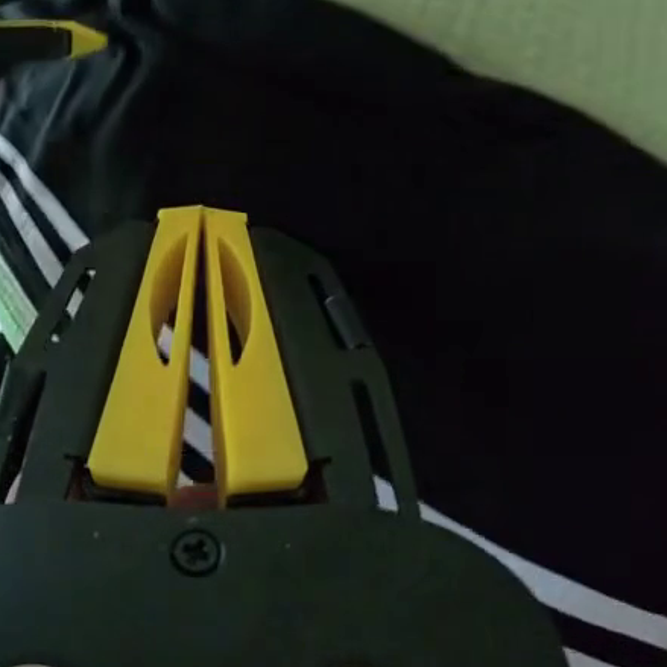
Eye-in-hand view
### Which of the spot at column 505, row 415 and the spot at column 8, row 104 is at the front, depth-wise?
The spot at column 505, row 415 is closest.

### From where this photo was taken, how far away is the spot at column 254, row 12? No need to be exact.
The depth is 20 cm.

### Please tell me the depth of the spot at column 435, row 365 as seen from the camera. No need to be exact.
Estimated at 17 cm.

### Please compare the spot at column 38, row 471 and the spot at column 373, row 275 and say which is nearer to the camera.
Closer: the spot at column 38, row 471

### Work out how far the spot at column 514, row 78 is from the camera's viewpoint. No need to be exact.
The camera is 19 cm from the spot at column 514, row 78.

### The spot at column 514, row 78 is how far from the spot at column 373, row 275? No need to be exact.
Straight line: 13 cm.

